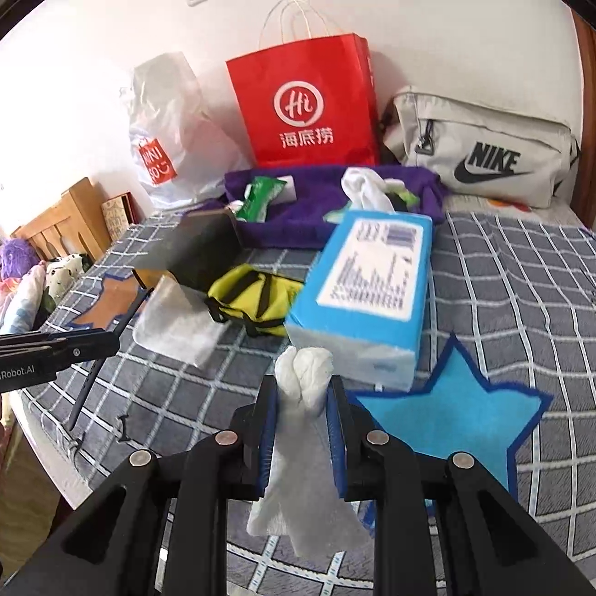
On which side should I place a label so it sits over the Nike bag at <484, 151>, right or left?
A: right
B: left
A: right
To centre the Nike bag at <484, 151> in the shot, which way should the camera pan, left or right?
A: right
B: left
A: right
